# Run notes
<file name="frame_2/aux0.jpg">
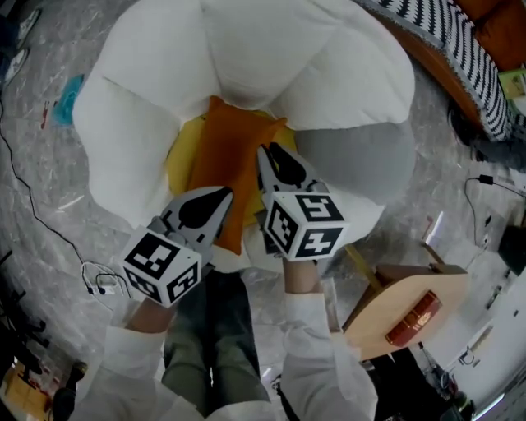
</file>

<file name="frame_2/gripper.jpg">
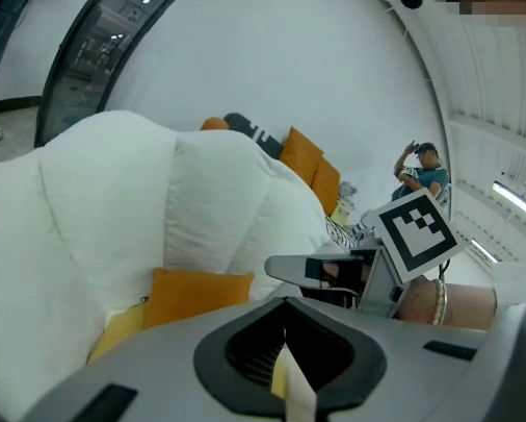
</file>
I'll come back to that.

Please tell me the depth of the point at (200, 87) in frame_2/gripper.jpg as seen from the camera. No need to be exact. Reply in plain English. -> Somewhere near 40 inches.
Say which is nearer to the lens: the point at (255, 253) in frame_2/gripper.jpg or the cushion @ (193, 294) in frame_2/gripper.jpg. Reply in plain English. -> The closer one is the cushion @ (193, 294) in frame_2/gripper.jpg.
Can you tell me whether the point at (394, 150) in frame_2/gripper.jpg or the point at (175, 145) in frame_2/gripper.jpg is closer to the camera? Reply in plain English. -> The point at (175, 145) in frame_2/gripper.jpg, it seems.
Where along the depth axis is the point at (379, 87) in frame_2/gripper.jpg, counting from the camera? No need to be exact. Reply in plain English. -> About 45 inches from the camera.
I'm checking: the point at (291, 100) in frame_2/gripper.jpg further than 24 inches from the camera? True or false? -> True.
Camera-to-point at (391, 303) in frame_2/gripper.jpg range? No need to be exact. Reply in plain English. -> Depth: 3 inches.
